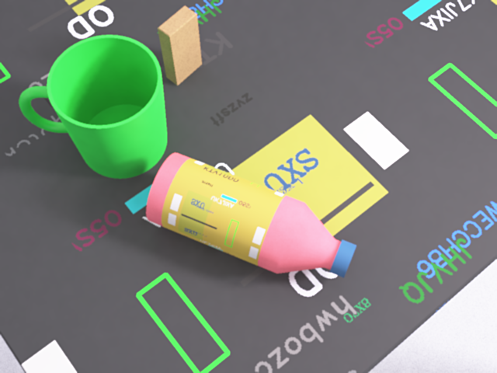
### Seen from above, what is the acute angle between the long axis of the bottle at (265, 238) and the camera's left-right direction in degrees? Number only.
24

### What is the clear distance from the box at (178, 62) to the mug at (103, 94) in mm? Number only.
35

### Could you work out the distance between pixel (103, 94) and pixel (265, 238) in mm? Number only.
232

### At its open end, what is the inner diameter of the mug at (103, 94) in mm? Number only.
92

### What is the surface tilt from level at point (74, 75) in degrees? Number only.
87

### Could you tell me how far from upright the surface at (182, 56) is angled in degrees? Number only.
0

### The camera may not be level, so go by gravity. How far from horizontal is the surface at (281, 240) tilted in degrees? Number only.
31

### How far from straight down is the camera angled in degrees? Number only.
27

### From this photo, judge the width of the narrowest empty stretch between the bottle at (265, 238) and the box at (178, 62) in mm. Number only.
104

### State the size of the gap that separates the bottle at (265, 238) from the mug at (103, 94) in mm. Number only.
26

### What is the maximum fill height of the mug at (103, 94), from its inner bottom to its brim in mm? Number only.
98

